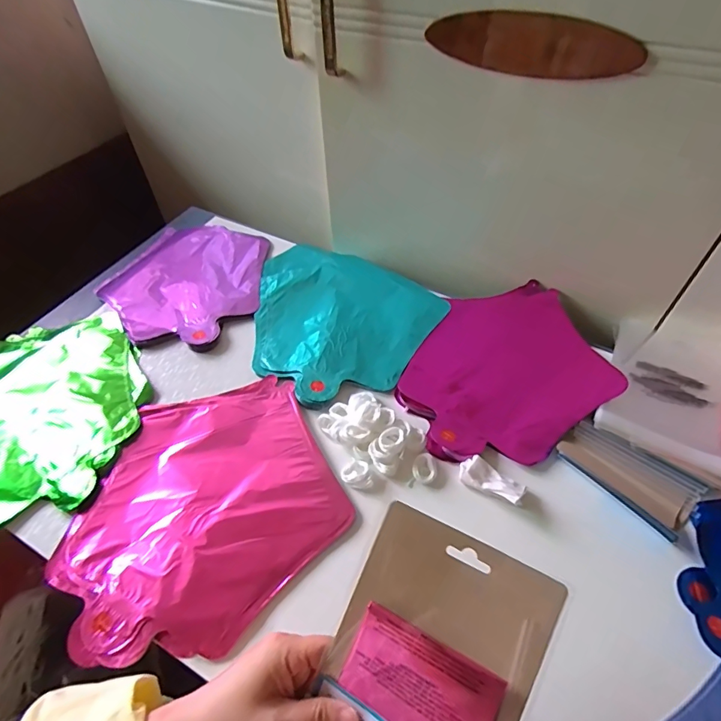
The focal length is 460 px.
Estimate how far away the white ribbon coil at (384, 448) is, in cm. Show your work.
Endpoints: (390, 426), (390, 476)
Actual size ≈ 4.9 cm
Size in pixels = 476 - 426 = 50 px
Distance = focal length * actual size / size in pixels = 460 * 4.9 / 50 = 45.1 cm
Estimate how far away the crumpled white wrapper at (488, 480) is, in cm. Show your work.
Endpoints: (460, 463), (520, 502)
Actual size ≈ 6.7 cm
Size in pixels = sqrt((520 - 460)^2 + (502 - 463)^2) = 72 px
Distance = focal length * actual size / size in pixels = 460 * 6.7 / 72 = 42.8 cm
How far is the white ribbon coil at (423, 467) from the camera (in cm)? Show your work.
Endpoints: (424, 452), (424, 485)
Actual size ≈ 3.2 cm
Size in pixels = 485 - 452 = 33 px
Distance = focal length * actual size / size in pixels = 460 * 3.2 / 33 = 44.6 cm
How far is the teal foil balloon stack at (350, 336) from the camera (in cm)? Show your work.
Endpoints: (255, 312), (448, 312)
Actual size ≈ 24.3 cm
Size in pixels = 448 - 255 = 193 px
Distance = focal length * actual size / size in pixels = 460 * 24.3 / 193 = 57.9 cm
